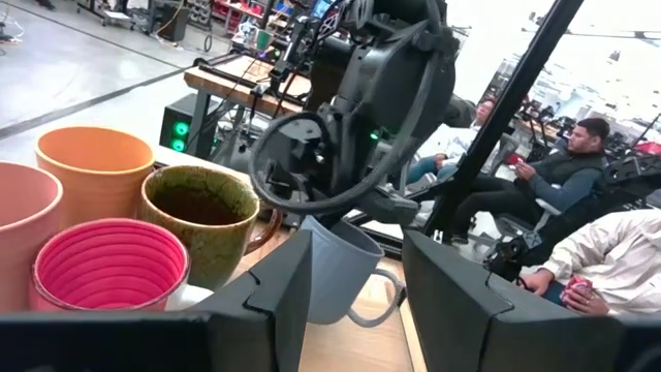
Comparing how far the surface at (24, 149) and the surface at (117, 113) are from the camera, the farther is the surface at (117, 113).
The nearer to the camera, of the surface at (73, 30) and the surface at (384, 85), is the surface at (384, 85).
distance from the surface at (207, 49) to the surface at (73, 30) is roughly 1.7 m
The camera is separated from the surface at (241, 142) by 2.9 m.
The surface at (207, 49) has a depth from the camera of 5.3 m.
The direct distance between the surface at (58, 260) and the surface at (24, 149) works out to 2.6 m.
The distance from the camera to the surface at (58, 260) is 0.2 m.
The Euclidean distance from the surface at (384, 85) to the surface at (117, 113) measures 3.4 m.
